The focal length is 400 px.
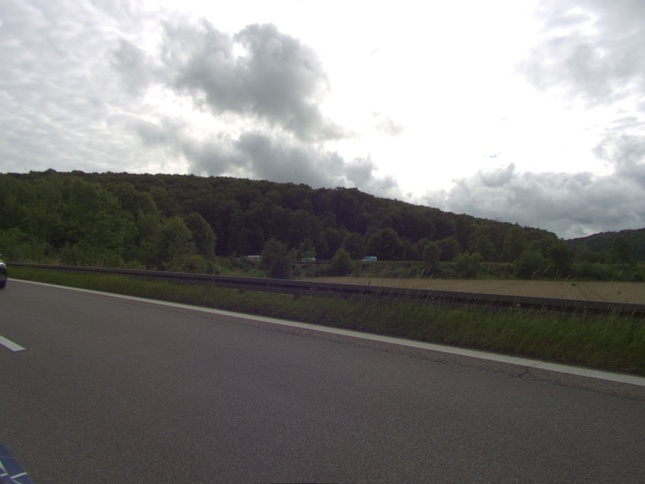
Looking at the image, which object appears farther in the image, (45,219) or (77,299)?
(45,219)

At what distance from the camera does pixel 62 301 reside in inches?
413

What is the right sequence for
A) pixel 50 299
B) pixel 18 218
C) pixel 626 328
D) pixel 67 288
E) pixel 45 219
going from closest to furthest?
pixel 626 328 → pixel 50 299 → pixel 67 288 → pixel 18 218 → pixel 45 219

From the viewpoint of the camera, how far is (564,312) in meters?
5.47

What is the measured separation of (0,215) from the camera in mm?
68425

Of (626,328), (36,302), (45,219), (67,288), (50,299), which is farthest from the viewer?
(45,219)

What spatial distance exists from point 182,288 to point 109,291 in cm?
386

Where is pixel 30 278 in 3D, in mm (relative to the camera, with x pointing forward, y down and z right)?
(18252, 1682, -13669)

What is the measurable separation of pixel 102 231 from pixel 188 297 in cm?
6882

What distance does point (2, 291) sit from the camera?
13.6 metres

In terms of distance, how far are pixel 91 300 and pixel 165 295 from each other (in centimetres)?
210

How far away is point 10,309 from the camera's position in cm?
929

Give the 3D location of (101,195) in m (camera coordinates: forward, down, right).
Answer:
(71.86, -8.37, -40.56)

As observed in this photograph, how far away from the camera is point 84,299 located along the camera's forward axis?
1131 centimetres

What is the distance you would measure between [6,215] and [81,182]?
14183 mm

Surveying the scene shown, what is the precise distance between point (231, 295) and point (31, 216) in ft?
264

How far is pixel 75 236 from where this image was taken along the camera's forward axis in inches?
2779

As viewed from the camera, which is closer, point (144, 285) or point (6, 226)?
point (144, 285)

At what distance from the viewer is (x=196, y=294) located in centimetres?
1026

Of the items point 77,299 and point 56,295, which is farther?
point 56,295

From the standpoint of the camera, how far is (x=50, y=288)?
14.7 m

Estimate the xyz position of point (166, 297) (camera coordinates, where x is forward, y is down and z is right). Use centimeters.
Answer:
(1095, 149, -432)

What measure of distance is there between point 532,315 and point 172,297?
28.6 feet
